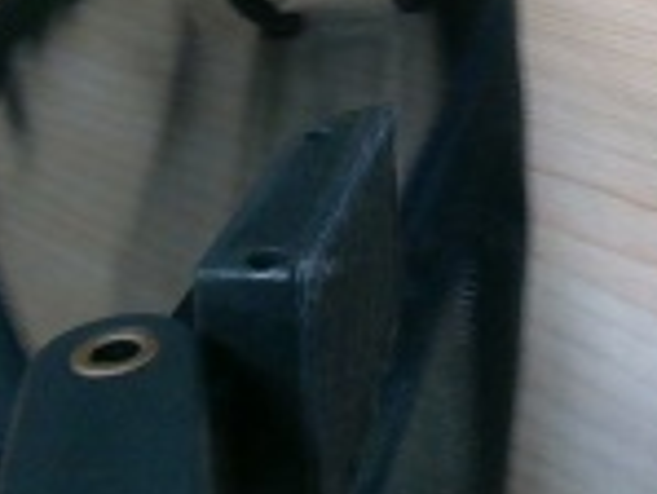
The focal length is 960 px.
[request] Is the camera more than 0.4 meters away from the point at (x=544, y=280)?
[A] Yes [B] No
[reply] B
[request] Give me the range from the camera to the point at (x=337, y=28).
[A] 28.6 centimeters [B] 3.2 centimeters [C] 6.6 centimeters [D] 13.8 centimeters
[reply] A
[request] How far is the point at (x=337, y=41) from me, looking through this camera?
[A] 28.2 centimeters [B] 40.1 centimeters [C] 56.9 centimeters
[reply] A
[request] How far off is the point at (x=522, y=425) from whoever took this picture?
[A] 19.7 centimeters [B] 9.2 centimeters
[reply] A
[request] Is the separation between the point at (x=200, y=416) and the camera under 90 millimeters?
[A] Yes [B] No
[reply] A
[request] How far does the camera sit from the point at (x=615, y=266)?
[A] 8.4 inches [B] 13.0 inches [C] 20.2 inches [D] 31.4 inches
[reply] A
